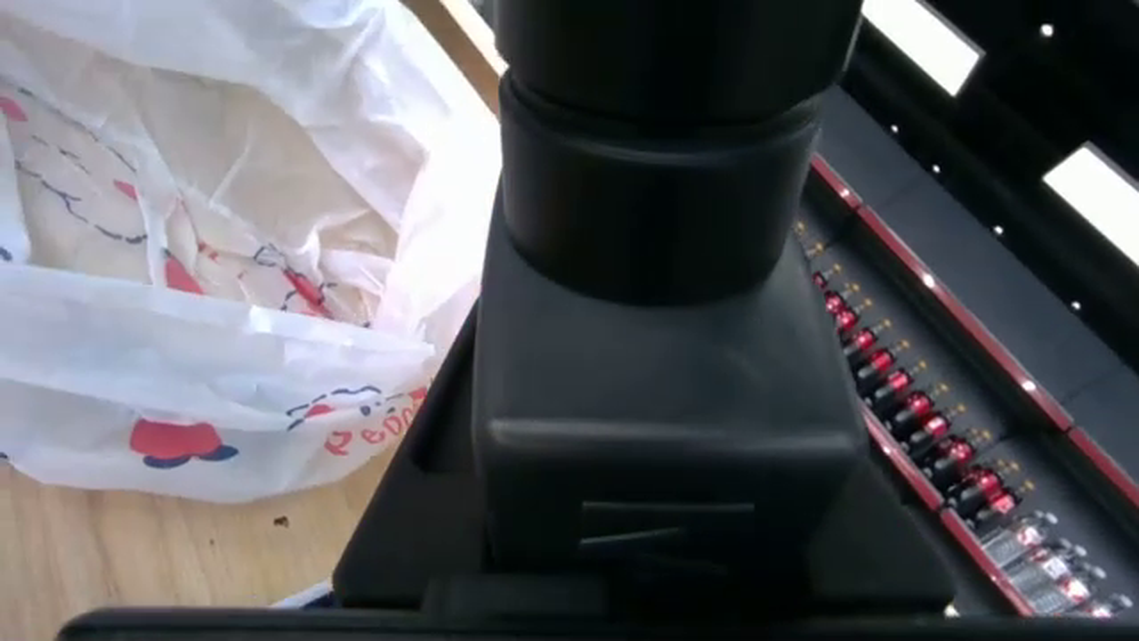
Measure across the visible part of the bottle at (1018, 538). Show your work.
Actual span ≈ 21.4 cm
Endpoints: (988, 555), (1055, 518)
Apparent span = √((1055 − 988)² + (555 − 518)²) = 77 px
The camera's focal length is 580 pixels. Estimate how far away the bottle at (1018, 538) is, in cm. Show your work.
Distance from the camera = focal length × actual span / apparent span = 580 × 21.4 / 77 = 161.2 cm
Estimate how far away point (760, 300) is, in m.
0.067
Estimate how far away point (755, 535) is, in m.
0.062
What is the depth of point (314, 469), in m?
0.209
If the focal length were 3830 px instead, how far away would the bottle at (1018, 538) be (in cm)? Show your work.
Distance from the camera = focal length × actual span / apparent span = 3830 × 21.4 / 77 = 1064.4 cm
